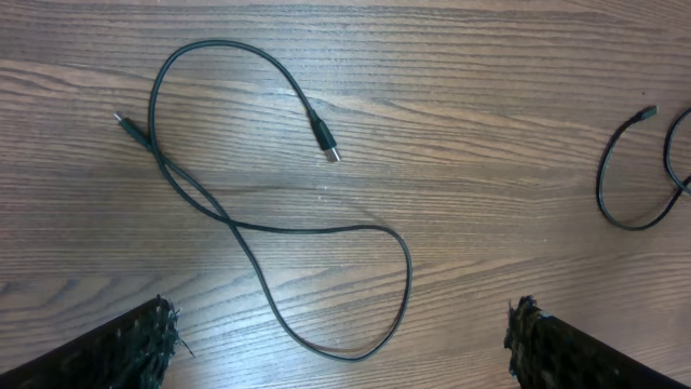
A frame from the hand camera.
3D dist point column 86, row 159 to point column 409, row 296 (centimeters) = 32.0
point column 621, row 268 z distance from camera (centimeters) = 47.9
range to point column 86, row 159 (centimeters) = 26.2
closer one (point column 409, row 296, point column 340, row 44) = point column 340, row 44
